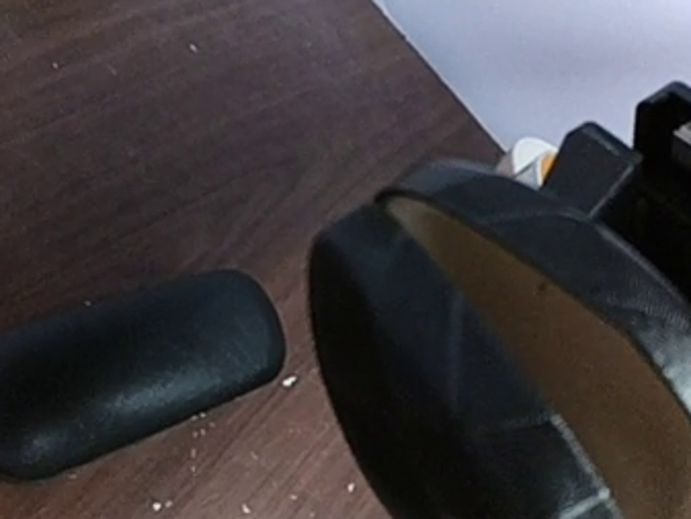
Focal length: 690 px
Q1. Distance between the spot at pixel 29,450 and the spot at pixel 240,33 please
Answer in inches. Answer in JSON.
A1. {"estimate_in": 13.5}

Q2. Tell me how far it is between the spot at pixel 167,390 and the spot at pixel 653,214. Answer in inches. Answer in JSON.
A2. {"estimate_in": 8.2}

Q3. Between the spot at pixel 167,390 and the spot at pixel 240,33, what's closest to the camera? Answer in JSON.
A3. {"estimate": "spot at pixel 167,390"}

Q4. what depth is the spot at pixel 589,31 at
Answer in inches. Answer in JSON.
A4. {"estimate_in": 23.5}

